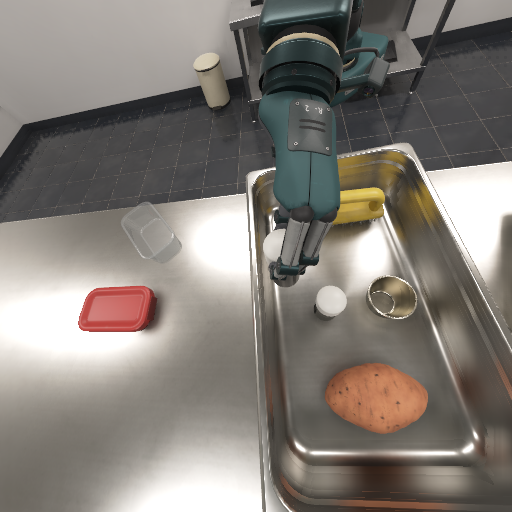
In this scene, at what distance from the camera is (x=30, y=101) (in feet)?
7.93

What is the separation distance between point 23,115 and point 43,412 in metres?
3.81

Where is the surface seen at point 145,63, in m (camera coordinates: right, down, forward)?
(-1.096, -1.909, 2.085)

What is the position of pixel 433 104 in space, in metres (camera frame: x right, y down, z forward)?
(1.413, -1.206, 1.674)

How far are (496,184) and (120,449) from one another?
0.90 m

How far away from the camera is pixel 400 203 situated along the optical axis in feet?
1.39

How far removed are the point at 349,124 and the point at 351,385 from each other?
80.68 inches

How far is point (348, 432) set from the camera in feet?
1.07

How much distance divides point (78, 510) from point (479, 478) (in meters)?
0.60

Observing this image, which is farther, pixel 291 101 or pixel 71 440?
pixel 71 440

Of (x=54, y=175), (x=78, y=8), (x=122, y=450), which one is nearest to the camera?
(x=122, y=450)

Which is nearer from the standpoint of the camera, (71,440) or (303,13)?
(303,13)

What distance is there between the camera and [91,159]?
2250mm

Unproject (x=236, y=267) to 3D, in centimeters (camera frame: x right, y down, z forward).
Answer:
(-4.4, 2.6, 47.7)

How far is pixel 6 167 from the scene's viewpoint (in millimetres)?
2478

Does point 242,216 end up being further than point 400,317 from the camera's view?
Yes

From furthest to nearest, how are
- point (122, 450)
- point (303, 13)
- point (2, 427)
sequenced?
point (2, 427)
point (122, 450)
point (303, 13)

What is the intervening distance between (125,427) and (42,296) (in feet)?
1.35

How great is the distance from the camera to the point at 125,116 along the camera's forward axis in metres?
2.48

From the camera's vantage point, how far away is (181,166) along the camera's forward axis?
1936 millimetres

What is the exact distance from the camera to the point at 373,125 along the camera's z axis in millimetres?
1703

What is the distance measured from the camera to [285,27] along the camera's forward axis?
0.15m

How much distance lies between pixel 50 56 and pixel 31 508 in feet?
10.90
